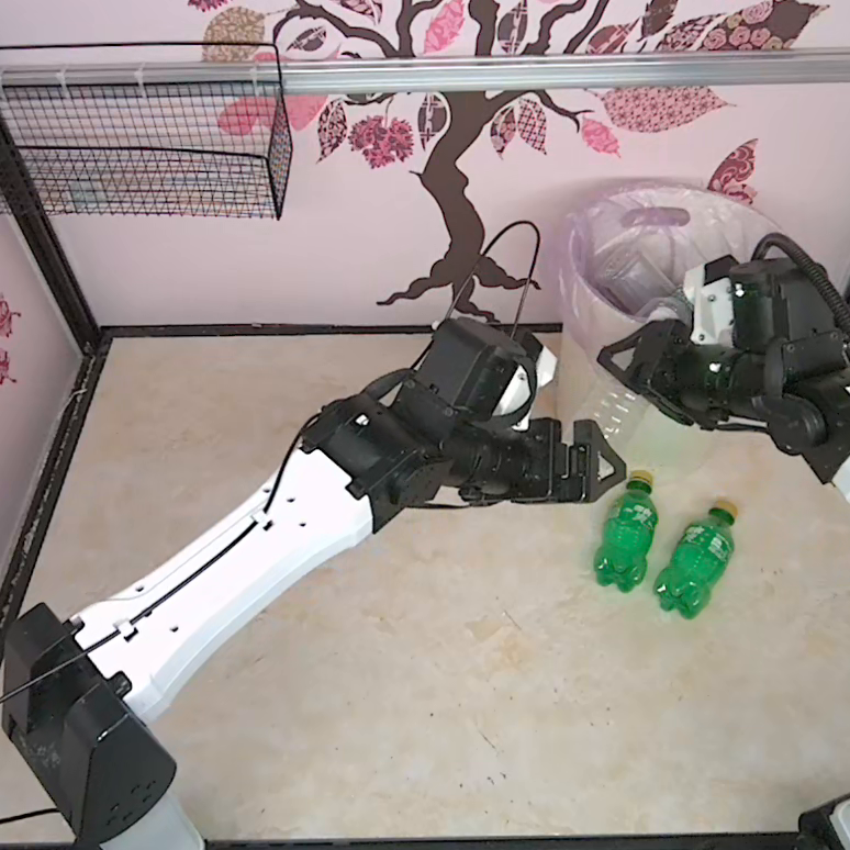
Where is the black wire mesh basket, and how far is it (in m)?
(180, 118), 0.950 m
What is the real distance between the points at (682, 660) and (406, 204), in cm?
69.3
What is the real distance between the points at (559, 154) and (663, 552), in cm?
53.6
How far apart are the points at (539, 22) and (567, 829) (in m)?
0.88
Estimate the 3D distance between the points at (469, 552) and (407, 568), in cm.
8.3
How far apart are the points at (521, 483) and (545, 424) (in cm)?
5.2
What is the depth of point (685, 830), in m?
0.79
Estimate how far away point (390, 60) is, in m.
0.95
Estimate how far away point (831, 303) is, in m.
0.54
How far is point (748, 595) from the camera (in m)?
0.95
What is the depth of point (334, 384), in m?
1.16
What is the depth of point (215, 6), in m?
0.90
